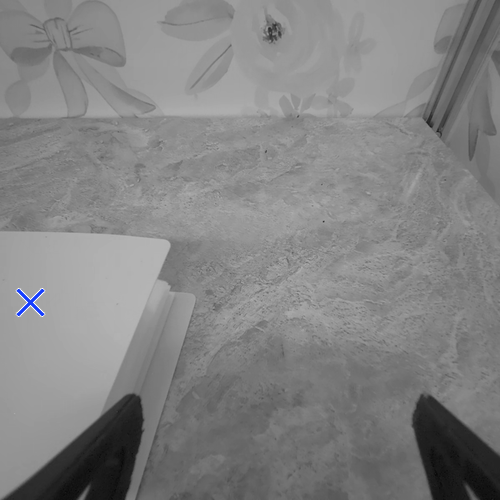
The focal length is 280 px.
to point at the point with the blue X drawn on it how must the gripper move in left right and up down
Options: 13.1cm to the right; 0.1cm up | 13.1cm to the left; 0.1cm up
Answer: 13.1cm to the left; 0.1cm up
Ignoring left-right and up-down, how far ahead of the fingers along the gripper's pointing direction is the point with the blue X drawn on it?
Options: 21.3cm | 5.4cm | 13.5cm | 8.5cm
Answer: 5.4cm
